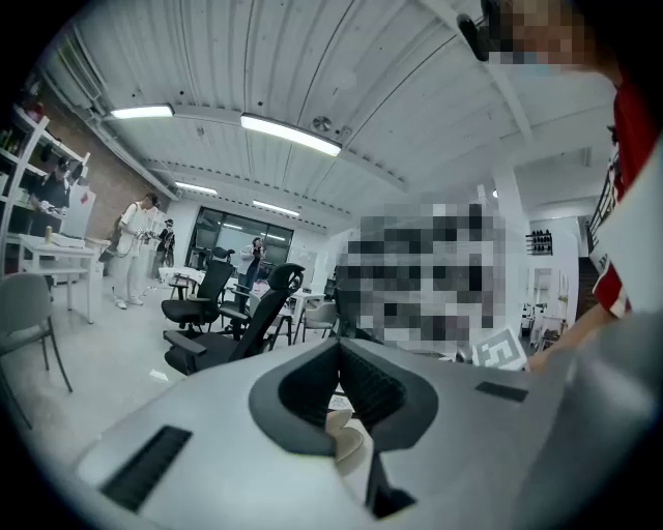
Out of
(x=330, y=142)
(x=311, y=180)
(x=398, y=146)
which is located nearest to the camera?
(x=330, y=142)

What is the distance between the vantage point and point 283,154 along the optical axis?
223.3 cm

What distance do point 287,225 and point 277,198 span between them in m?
1.363

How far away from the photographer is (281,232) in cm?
478.2

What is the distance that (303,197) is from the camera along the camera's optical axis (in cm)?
364.5

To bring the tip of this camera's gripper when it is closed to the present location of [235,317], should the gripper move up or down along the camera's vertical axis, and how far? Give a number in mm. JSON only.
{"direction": "down", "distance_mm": 376}

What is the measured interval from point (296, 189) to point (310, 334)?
3.095 meters

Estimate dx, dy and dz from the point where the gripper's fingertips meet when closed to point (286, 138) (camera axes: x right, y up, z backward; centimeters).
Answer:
(-55.4, 147.6, -135.4)

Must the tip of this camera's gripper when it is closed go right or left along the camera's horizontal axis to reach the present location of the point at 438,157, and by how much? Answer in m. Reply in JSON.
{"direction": "right", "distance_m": 1.410}

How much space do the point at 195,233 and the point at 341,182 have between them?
4635 mm

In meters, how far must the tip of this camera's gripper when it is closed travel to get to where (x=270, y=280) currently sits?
0.679

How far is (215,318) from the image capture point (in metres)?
1.434

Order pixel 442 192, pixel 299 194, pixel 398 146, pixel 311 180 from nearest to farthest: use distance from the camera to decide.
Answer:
pixel 398 146
pixel 442 192
pixel 311 180
pixel 299 194

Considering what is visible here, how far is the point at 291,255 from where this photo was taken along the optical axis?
15.629 feet

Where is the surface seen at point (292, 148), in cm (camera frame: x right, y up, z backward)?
(-65.0, 178.4, -207.8)

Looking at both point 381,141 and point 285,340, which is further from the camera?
point 285,340

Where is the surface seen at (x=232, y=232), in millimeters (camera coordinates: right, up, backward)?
(-3123, 934, -4265)

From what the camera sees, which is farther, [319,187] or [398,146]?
[319,187]

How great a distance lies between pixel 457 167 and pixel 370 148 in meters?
1.278

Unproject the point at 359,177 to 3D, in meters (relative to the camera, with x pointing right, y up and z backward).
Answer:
(0.453, 1.515, -2.554)

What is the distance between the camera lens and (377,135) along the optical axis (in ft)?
5.236

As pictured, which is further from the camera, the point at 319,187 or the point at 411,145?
the point at 319,187

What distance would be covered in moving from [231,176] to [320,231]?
3102 mm

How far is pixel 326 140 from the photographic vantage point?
1483 mm

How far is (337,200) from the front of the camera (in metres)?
3.537

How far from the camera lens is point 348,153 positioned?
1960mm

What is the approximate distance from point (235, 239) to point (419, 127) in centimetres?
503.6
